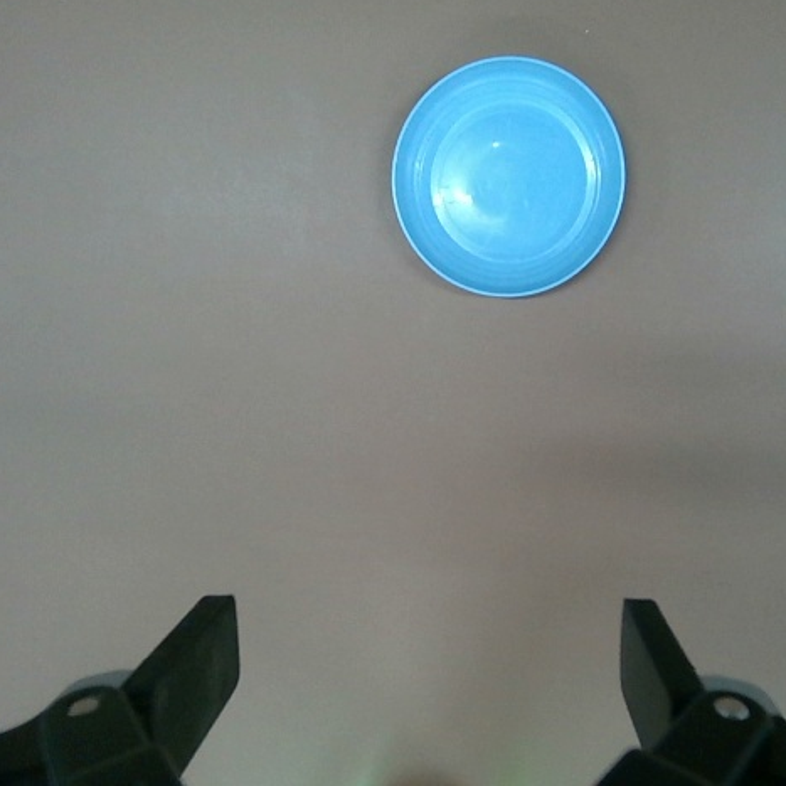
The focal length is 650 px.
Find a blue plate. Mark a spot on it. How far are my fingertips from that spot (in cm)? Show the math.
Where the fingertips would meet: pixel (428, 635), depth ≈ 16.4 cm
Blue plate: pixel (507, 159), depth ≈ 57.3 cm
Ahead = object depth − fingertip depth = 57.3 − 16.4 = 40.9 cm
Right of the fingertips ≈ 4.3 cm
Down from the fingertips ≈ -26.5 cm
Straight-line distance = √(ahead² + right² + down²) = √(40.9² + 4.3² + (-26.5)²) = 48.9 cm
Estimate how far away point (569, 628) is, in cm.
65.4
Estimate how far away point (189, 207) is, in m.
0.594
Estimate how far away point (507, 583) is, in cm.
64.8
